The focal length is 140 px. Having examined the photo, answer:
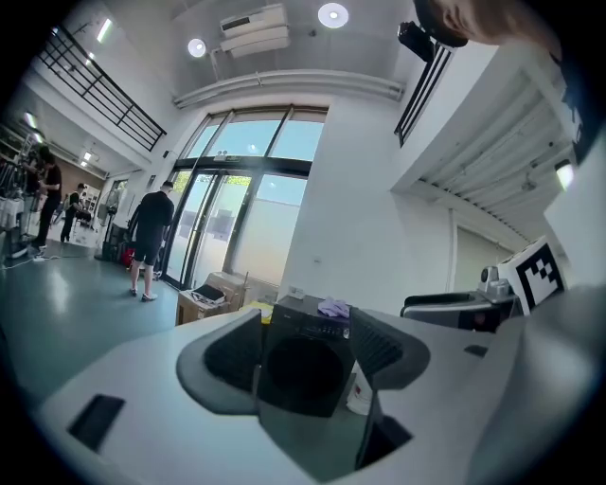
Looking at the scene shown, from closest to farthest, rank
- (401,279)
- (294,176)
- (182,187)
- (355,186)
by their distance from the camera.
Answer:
(401,279) < (355,186) < (294,176) < (182,187)

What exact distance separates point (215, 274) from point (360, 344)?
2016 millimetres

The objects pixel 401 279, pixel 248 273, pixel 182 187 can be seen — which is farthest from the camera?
pixel 182 187

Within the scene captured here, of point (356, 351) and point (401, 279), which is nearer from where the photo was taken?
point (356, 351)

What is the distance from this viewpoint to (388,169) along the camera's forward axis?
181.2 centimetres

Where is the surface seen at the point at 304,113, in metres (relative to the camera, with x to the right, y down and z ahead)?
(-0.016, -2.859, 2.569)

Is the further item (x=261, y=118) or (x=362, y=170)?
(x=261, y=118)

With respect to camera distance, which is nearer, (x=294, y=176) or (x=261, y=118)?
(x=294, y=176)

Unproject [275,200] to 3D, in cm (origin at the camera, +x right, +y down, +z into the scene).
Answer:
(-48.8, -64.9, 223.4)

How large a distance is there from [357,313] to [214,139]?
4.14 metres

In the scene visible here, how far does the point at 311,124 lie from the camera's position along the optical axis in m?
2.43

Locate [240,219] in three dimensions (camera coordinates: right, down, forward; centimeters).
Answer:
(-103.6, -34.0, 217.0)

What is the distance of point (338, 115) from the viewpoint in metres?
2.09

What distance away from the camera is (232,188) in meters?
2.36

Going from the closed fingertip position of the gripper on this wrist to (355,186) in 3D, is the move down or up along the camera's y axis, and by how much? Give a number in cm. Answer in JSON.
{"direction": "up", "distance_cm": 78.9}

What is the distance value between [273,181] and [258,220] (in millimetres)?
736

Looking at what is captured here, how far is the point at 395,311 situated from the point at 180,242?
12.108ft

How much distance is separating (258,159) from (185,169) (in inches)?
81.40

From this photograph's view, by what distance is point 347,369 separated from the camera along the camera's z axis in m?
0.67

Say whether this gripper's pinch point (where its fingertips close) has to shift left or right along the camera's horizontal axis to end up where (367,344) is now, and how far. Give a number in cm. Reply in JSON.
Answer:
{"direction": "right", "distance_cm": 2.7}

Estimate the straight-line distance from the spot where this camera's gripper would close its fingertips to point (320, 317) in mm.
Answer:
787

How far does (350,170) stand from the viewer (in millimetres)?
1847

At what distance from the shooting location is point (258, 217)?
219.6cm

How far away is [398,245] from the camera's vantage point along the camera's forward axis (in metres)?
1.62

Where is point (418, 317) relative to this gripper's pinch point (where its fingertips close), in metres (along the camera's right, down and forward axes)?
(0.115, 0.031, 0.010)

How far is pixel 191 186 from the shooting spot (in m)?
2.48

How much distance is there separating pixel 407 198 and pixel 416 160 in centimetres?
69.8
